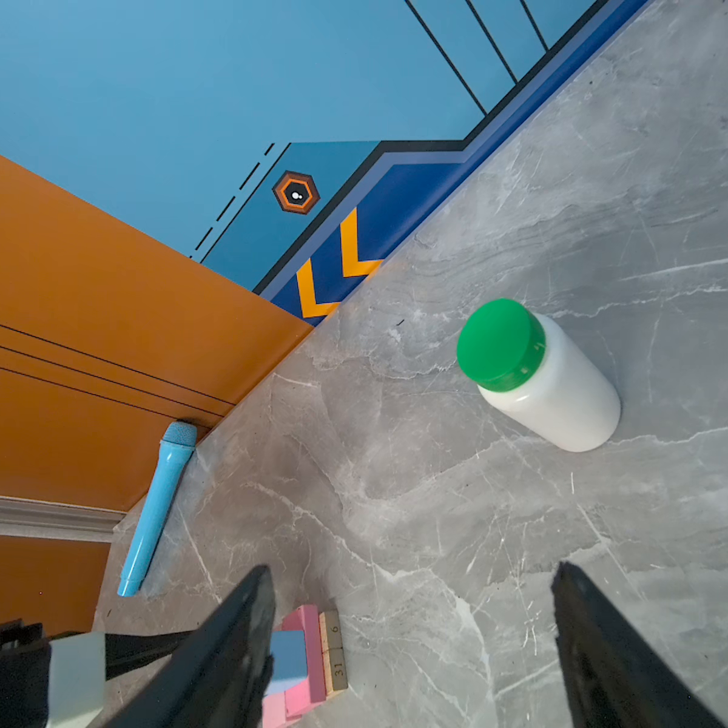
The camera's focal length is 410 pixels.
Where's the green cap located at x=502, y=337 relative to the claw, left or right? Answer in JSON.
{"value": "right"}

Project the fingertip-to-green cap located at x=502, y=337 vector onto the approach axis: how long is it, in centimetres? Answer in JSON.
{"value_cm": 10.7}

In the gripper's frame of reference, is the green cap located at x=502, y=337 up or down from the jaws' axis, and how much, in centimetres? Answer in JSON. Count up as positive.
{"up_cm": 1.0}

